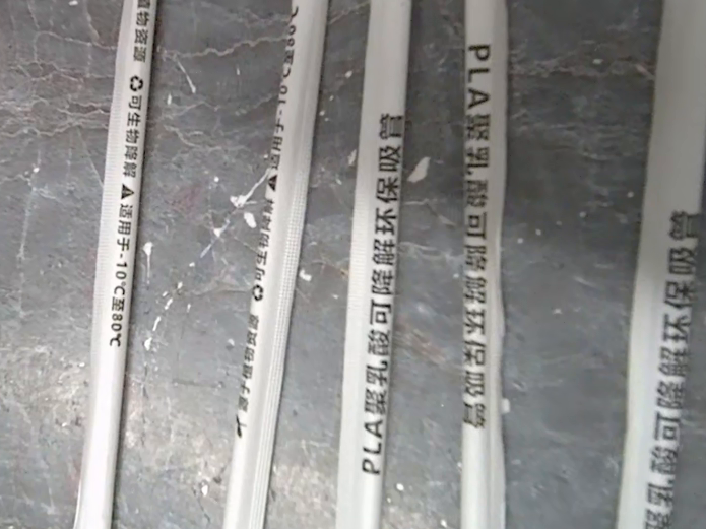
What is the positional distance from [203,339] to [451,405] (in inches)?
2.78

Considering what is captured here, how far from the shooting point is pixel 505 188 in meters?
0.184

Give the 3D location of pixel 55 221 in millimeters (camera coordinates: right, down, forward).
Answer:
(-92, -12, 196)

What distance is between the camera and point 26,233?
19.7 centimetres

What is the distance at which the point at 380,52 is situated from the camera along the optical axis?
0.177 metres

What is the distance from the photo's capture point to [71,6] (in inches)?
7.28

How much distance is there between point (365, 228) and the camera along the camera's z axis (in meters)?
0.184

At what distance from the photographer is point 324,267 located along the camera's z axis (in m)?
0.190

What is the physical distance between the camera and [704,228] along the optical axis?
183 mm

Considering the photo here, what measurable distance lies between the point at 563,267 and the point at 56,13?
0.155m

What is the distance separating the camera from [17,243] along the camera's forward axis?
0.198m

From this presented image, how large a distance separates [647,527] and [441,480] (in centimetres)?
4.9

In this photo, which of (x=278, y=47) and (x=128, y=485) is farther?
(x=128, y=485)

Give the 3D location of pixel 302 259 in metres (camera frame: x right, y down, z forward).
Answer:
(-0.016, -0.002, 0.189)

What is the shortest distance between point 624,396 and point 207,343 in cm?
10.9

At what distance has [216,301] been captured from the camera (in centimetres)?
19.5

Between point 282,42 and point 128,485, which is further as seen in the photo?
point 128,485

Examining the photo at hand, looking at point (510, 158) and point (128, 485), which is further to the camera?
point (128, 485)

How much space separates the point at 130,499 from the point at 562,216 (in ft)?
0.478

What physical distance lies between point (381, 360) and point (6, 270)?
118 millimetres

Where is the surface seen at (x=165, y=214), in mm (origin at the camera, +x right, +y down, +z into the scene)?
(-56, -14, 192)
